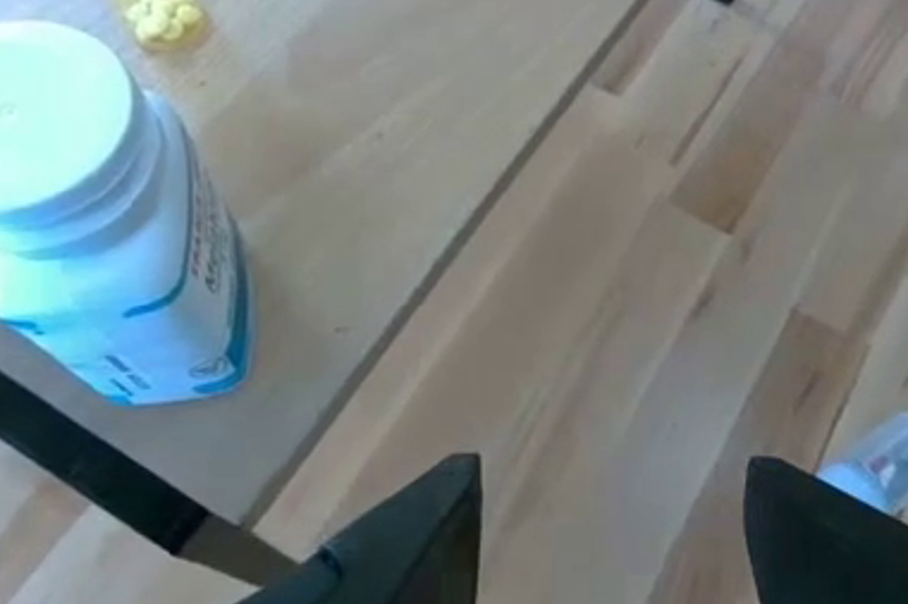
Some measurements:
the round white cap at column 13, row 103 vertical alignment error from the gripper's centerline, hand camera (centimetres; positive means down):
-5.2
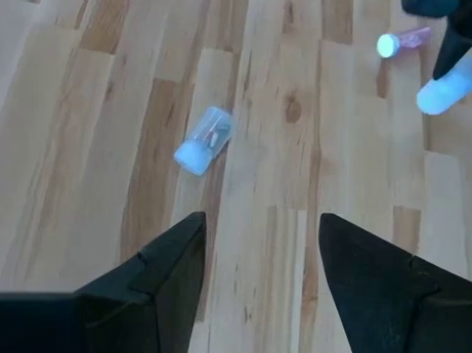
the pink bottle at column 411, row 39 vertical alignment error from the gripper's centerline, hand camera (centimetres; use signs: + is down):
-7.0
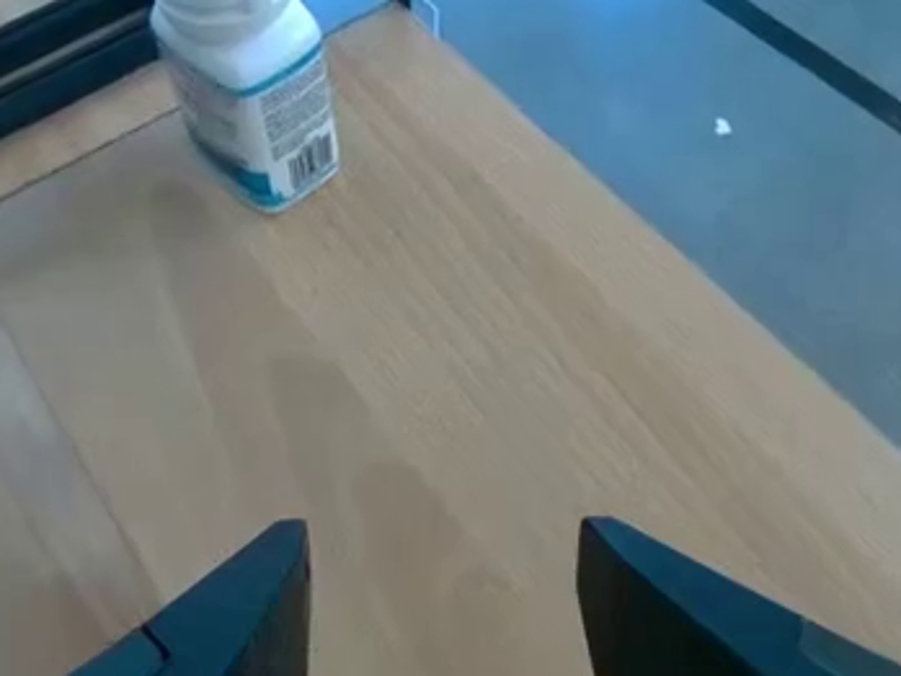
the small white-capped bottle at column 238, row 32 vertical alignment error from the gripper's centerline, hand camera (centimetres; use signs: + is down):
-7.3
